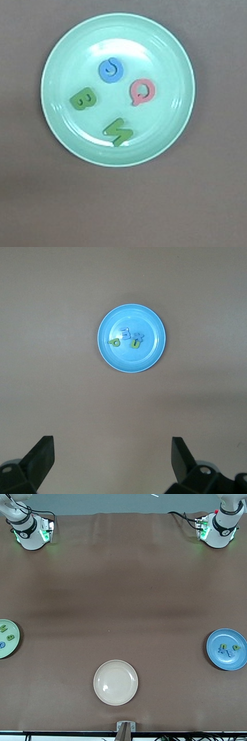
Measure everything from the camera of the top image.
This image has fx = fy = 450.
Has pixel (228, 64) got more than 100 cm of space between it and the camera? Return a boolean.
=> False
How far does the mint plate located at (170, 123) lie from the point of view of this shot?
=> 59.8 cm.
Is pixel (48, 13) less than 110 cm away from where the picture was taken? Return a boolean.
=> True
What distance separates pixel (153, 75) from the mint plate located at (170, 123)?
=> 6.8 cm.
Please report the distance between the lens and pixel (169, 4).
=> 58.9 cm.
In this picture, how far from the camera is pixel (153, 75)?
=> 59.8 cm.
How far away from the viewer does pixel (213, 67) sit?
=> 60.5 cm.
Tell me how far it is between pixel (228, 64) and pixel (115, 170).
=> 20.6 cm.
